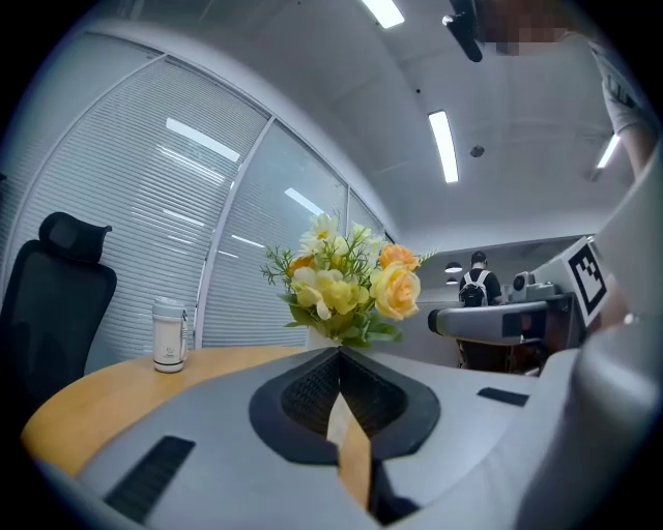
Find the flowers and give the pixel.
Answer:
[346,286]

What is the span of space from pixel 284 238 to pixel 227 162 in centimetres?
59.4

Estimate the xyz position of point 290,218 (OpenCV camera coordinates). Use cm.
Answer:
(-30.6, -33.9, 105.6)

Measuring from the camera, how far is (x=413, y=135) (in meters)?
1.92

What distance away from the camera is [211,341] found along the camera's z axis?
1.926 feet

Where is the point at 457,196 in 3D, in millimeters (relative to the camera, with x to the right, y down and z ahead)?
(2775, -1590, 2791)

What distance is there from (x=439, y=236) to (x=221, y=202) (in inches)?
142.62

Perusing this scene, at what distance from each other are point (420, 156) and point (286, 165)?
258.8 centimetres

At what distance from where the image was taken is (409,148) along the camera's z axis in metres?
2.18

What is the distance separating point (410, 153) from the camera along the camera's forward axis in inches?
89.14

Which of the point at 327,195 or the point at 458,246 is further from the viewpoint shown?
the point at 458,246

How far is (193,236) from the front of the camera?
0.57 m

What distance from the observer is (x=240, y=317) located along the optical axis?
0.72 meters

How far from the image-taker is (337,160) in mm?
1650

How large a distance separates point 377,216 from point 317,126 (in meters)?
1.51

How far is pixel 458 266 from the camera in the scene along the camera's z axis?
12.347 ft

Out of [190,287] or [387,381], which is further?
[190,287]
